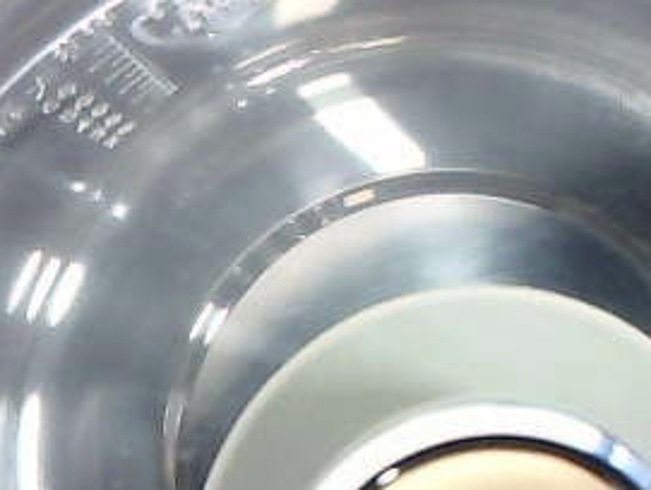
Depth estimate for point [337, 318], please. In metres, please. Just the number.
0.259

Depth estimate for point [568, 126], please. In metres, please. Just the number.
0.249

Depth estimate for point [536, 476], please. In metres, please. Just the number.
0.106

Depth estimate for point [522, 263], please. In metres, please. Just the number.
0.266

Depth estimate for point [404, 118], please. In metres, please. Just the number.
0.248

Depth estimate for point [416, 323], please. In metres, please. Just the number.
0.132

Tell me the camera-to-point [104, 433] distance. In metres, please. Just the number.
0.250

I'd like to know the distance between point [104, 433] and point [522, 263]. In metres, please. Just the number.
0.104

